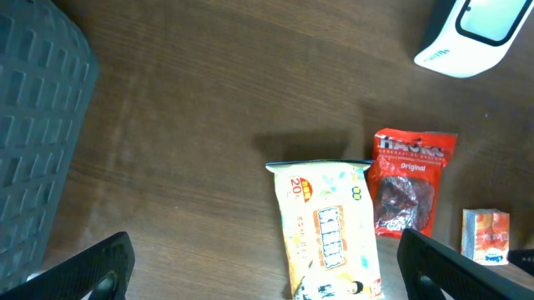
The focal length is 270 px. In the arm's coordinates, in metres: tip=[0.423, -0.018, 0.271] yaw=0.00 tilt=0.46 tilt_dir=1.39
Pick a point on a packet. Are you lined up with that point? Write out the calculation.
Packet: at (325, 202)
Going straight down, the gripper lands at: (248, 173)
Gap right in the picture ≈ 0.097 m
Gap up in the picture ≈ -0.033 m
Picture right, in the arm's axes = (cos(yaw), sin(yaw)) = (cos(0.00), sin(0.00)) = (1.000, 0.000)
Picture up, in the arm's axes = (-sin(yaw), cos(yaw)) = (0.000, 1.000)
Move = gap right × picture right + gap up × picture up = 0.097 × (1.000, 0.000) + (-0.033) × (0.000, 1.000) = (0.097, -0.033) m
New position = tip + move = (0.423, -0.018) + (0.097, -0.033) = (0.520, -0.051) m
Length of the move = √(0.097² + (-0.033)²) = 0.102 m
Lined up (within 0.02 m)? 0.102 ≥ 0.02, so no
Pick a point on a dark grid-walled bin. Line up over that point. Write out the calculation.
Dark grid-walled bin: at (48, 65)
Going straight down, the gripper lands at: (248, 173)
Gap right in the picture ≈ -0.181 m
Gap up in the picture ≈ 0.106 m
Picture right, in the arm's axes = (cos(yaw), sin(yaw)) = (cos(0.00), sin(0.00)) = (1.000, 0.000)
Picture up, in the arm's axes = (-sin(yaw), cos(yaw)) = (0.000, 1.000)
Move = gap right × picture right + gap up × picture up = -0.181 × (1.000, 0.000) + 0.106 × (0.000, 1.000) = (-0.181, 0.106) m
New position = tip + move = (0.423, -0.018) + (-0.181, 0.106) = (0.242, 0.088) m
Length of the move = √((-0.181)² + 0.106²) = 0.210 m
Already lined up (within 0.02 m)? 0.210 ≥ 0.02, so no
